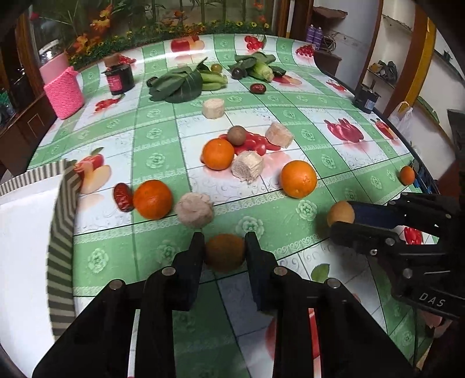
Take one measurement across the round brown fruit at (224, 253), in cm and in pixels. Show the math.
Actual size ≈ 2.4 cm
Opposite edges: (224, 272), (225, 233)
Size in pixels = sqrt((225 - 224)^2 + (272 - 233)^2) = 39 px
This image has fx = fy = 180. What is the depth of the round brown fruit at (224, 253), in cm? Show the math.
Distance from the camera = focal length * actual size / size in pixels = 180 * 2.4 / 39 = 11.1 cm
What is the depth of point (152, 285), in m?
0.066
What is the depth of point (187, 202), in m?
0.135
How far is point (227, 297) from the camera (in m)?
0.110
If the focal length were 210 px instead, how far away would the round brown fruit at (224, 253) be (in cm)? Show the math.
Distance from the camera = focal length * actual size / size in pixels = 210 * 2.4 / 39 = 12.9 cm
